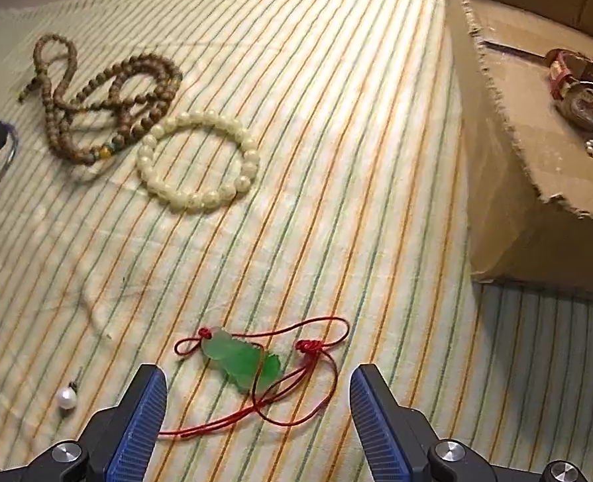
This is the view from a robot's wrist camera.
(1) Which of the two, the spot at pixel <163, 477> or the watch at <588, 93>, is further from the camera?
Solution: The watch at <588, 93>
(2) Which of the two, the jade pendant at <244, 357> or the box at <499, 119>, is further from the camera?
Solution: The jade pendant
(3) Which of the two, the spot at pixel <68, 29> or the spot at pixel <226, 105>, is further from the camera?
Solution: The spot at pixel <68, 29>
(4) Which of the two, the spot at pixel <385, 258> or the spot at pixel <138, 386>, is further from the camera?
Solution: The spot at pixel <385, 258>
